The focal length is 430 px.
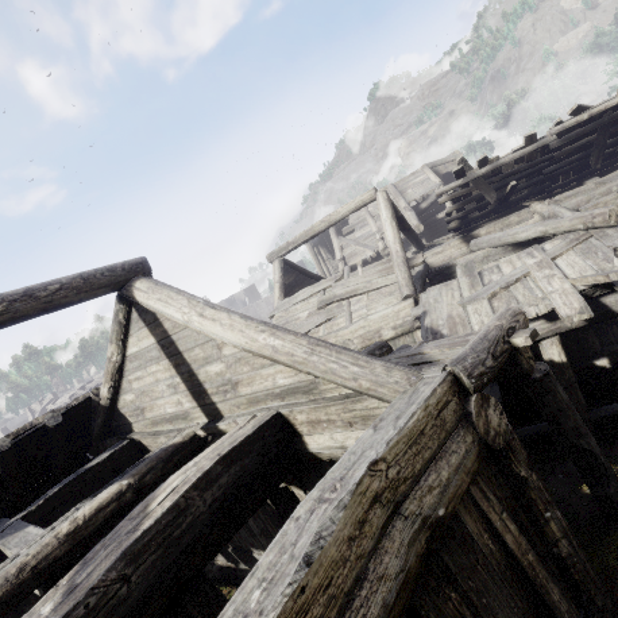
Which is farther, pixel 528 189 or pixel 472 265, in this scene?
pixel 528 189

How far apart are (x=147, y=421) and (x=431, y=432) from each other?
6156 mm

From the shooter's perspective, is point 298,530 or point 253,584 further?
point 298,530

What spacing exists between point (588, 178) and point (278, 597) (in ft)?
61.4

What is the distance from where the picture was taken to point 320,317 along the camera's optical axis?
13.1m

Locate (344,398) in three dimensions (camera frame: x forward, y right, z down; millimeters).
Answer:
(4710, 393, 980)

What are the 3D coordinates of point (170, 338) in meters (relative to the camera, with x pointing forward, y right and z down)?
(6.70, -2.12, 0.45)

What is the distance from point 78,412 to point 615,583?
9.05m

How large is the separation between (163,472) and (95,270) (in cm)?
318

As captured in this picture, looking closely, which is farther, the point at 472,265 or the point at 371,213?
the point at 371,213

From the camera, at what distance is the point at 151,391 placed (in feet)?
25.1

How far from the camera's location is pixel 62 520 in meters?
5.67

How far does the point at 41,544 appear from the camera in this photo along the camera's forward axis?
5265 millimetres

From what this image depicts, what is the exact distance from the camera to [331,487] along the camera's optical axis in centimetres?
300

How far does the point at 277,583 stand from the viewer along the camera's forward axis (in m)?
2.41

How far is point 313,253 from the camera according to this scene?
1189 inches

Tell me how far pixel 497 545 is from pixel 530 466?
99 cm

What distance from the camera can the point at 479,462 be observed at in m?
3.84

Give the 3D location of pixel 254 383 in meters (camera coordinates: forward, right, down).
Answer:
(5.81, -0.73, 1.01)

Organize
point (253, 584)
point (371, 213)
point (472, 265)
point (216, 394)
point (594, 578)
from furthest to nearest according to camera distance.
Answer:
1. point (371, 213)
2. point (472, 265)
3. point (216, 394)
4. point (594, 578)
5. point (253, 584)

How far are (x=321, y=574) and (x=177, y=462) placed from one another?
4.58 m

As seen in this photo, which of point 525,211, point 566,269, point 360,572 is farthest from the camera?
point 525,211

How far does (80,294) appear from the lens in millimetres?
6369
